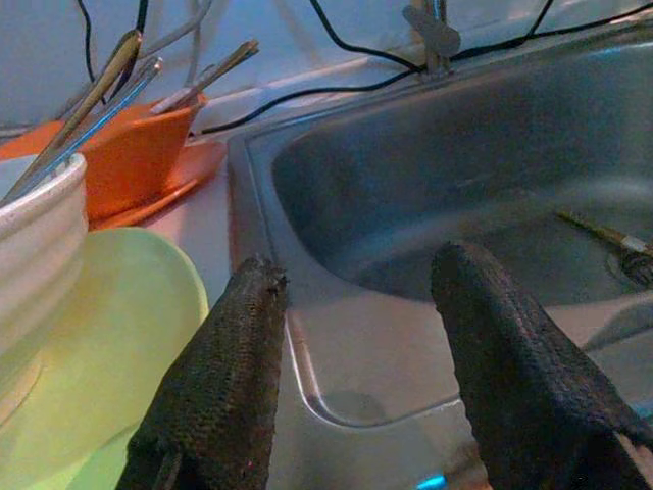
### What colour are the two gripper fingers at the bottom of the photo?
The gripper fingers are black.

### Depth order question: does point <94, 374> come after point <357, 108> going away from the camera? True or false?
false

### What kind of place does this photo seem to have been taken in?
Beside a kitchen sink

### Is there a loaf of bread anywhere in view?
No, there is no loaf of bread in view.

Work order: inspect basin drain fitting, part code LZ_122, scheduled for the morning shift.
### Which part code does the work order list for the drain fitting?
The work order lists part code LZ_122.

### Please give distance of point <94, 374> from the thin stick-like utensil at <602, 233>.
50.4cm

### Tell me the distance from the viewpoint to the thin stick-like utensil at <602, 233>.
46.2cm

